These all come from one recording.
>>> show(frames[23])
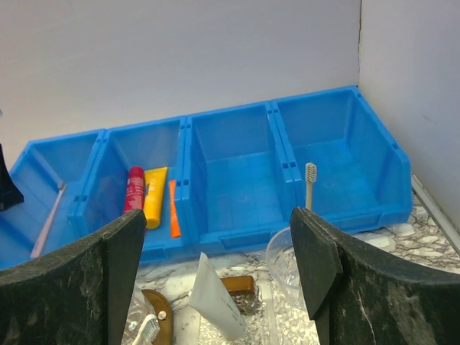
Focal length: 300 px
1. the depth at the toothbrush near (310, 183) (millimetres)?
about 352 millimetres
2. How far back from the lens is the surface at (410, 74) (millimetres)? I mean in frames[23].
about 496 millimetres
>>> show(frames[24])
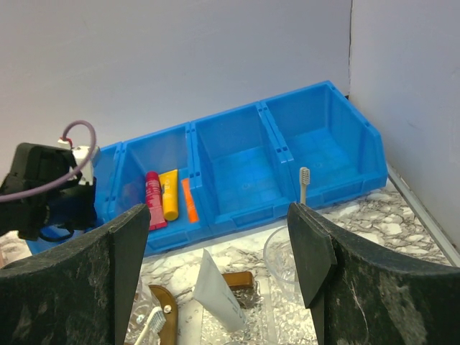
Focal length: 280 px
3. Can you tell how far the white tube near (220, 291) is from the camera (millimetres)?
about 298 millimetres
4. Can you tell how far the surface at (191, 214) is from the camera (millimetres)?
about 524 millimetres
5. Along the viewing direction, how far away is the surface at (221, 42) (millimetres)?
about 618 millimetres
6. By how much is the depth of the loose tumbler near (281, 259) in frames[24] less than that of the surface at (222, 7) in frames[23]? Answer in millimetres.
131 millimetres
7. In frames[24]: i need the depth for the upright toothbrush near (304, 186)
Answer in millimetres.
about 360 millimetres
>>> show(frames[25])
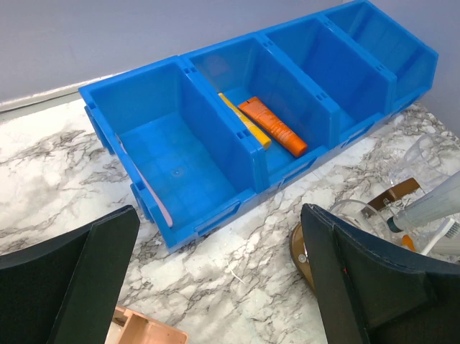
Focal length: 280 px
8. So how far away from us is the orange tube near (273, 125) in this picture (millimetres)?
about 503 millimetres
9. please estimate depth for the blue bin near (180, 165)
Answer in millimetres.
about 460 millimetres
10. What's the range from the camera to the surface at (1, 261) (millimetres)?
about 76 millimetres
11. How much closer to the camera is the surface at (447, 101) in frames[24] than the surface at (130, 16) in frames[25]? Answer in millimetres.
81 millimetres
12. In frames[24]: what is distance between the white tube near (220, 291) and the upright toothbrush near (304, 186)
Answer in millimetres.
about 163 millimetres
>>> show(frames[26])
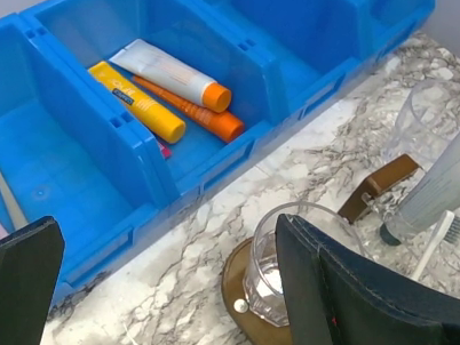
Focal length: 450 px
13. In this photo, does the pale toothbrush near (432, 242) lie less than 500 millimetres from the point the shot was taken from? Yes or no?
yes
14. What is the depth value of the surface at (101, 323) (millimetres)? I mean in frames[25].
about 107 millimetres
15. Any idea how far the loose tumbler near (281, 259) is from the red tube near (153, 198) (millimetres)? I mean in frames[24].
about 291 millimetres
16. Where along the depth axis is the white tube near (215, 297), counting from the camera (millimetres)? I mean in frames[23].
about 288 millimetres
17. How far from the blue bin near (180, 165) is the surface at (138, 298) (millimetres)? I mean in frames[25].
about 204 millimetres
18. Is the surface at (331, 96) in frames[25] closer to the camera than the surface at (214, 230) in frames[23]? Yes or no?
no
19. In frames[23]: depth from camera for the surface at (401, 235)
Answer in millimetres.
about 430 millimetres
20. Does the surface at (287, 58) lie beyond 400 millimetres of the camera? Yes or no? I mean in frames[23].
yes
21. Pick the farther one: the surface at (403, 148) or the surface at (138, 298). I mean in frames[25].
the surface at (403, 148)
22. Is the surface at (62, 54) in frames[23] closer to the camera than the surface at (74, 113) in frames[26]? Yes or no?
no
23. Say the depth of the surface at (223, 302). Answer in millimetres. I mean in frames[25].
about 374 millimetres
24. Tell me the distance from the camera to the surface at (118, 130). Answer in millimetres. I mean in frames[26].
about 363 millimetres
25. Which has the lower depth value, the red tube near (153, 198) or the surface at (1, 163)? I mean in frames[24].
the red tube near (153, 198)
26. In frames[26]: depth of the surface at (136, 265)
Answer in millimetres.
about 423 millimetres
